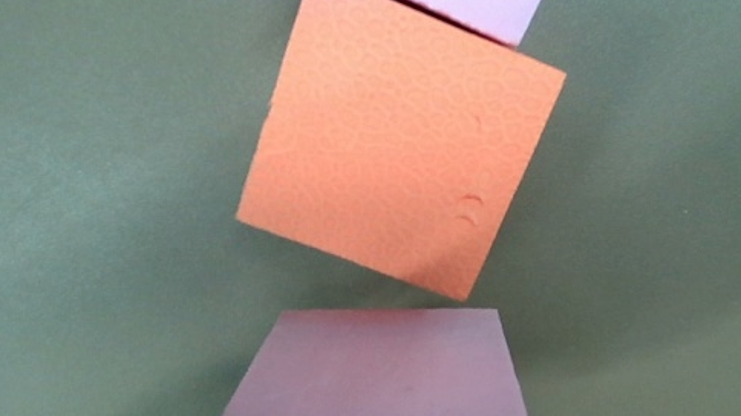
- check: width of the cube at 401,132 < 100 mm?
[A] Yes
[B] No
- [A] Yes
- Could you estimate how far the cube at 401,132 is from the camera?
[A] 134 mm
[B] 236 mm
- [A] 134 mm
